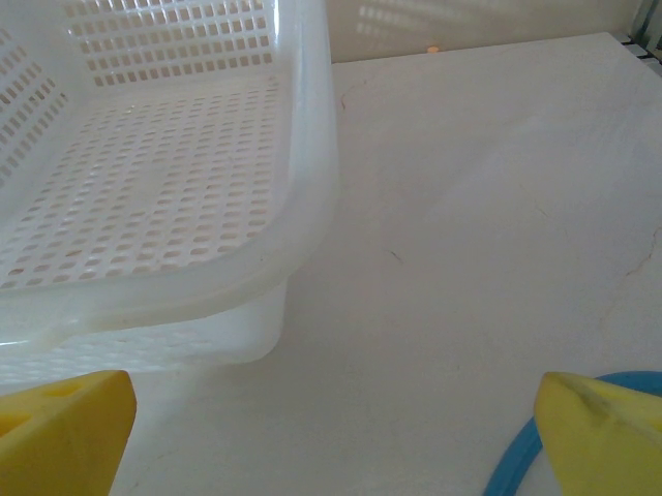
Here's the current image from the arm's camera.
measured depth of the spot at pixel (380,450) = 15.6 cm
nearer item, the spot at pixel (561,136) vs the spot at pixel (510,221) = the spot at pixel (510,221)
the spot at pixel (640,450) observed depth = 6.5 cm
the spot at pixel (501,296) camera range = 19.5 cm
